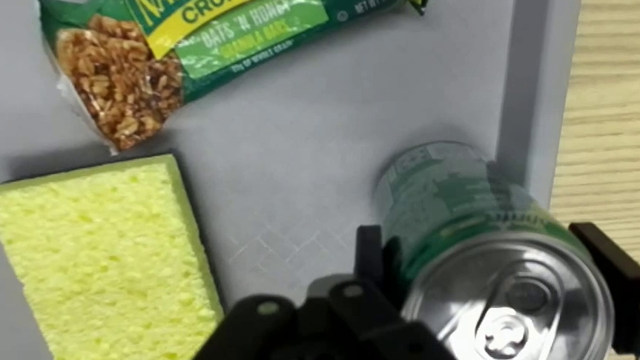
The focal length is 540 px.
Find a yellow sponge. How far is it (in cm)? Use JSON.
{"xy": [110, 291], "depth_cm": 21.6}
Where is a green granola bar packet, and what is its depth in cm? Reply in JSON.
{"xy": [233, 17], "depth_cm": 18.1}
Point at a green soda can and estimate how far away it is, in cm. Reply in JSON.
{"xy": [443, 195], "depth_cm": 15.8}
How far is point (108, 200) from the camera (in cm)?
20.3
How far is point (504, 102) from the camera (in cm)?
22.2
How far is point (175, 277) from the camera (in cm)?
21.6
